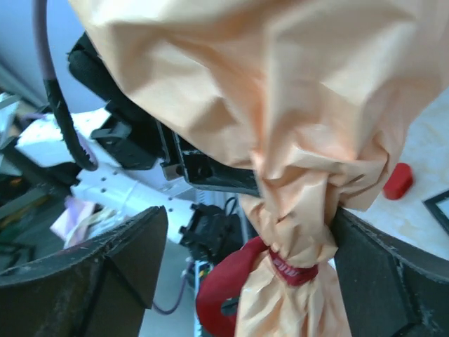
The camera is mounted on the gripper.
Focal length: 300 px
Query: In this image, is the red ribbon seen at column 223, row 283 less than 200 millimetres from the tips of the fingers? True or false?
Result: True
